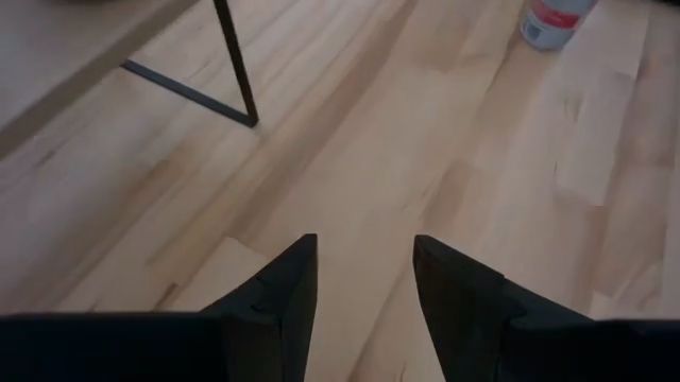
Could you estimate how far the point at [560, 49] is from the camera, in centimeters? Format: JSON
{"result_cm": 39.7}

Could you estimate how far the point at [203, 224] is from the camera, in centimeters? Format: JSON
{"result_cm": 28.2}

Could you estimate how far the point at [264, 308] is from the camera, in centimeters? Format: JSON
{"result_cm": 6.1}

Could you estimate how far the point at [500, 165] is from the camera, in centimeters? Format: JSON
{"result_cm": 31.9}

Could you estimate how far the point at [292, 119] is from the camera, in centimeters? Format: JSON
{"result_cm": 33.6}

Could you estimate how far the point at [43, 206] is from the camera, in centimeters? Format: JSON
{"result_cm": 28.3}

